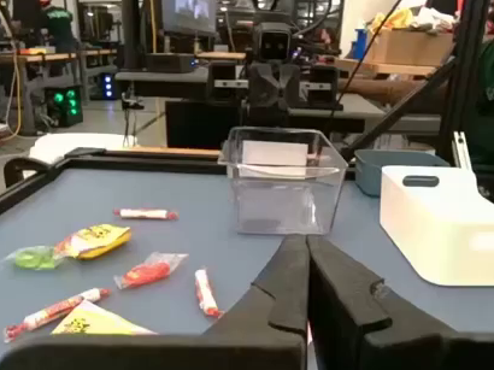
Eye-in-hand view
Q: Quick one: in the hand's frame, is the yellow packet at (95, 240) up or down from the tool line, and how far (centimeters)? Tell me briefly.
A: Shift 15.1 centimeters down.
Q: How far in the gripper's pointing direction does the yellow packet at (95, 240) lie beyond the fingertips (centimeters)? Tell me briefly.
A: Still 30.8 centimeters.
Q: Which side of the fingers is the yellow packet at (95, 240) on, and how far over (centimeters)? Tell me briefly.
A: 21.3 centimeters to the left, more or less.
